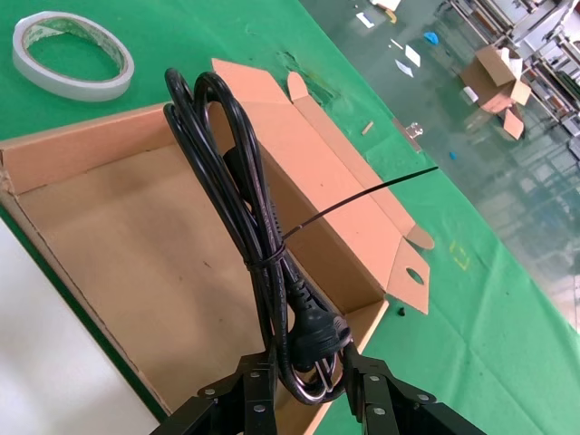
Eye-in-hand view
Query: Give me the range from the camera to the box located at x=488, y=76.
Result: Somewhere near 371.9 cm.
